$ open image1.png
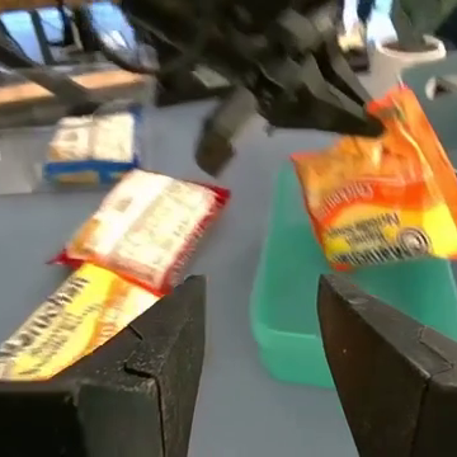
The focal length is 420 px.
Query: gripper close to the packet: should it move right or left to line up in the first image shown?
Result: right
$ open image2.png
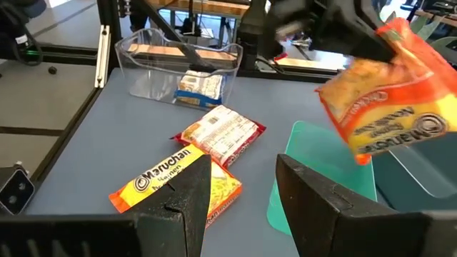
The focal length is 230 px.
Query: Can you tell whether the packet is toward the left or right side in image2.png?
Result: right
